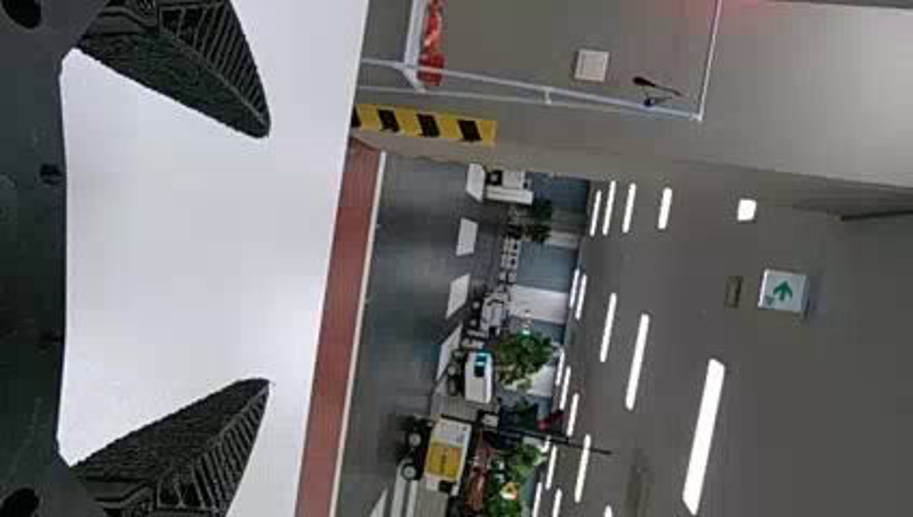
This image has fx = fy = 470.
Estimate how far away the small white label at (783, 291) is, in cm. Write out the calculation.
Physical size: about 21.4 cm
Opposite edges: (781, 309), (786, 272)
Size in pixels = sqrt((786 - 781)^2 + (309 - 272)^2) = 37 px
Distance = focal length * physical size / size in pixels = 470 * 21.4 / 37 = 271.8 cm
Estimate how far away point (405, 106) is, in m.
2.085
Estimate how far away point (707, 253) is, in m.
4.437
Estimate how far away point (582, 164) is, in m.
2.296
